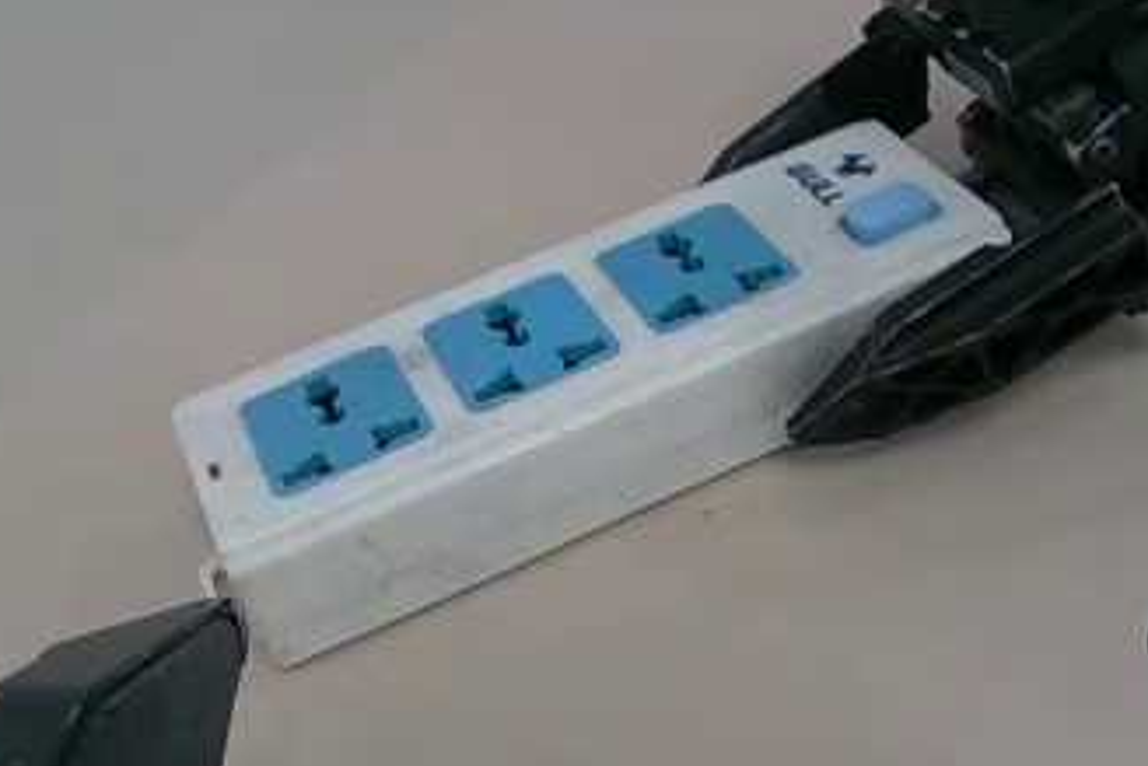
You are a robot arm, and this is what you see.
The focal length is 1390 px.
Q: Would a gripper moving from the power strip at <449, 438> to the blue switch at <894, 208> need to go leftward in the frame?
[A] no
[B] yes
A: [A]
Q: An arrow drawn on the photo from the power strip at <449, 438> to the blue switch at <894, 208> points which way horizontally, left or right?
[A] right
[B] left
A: [A]
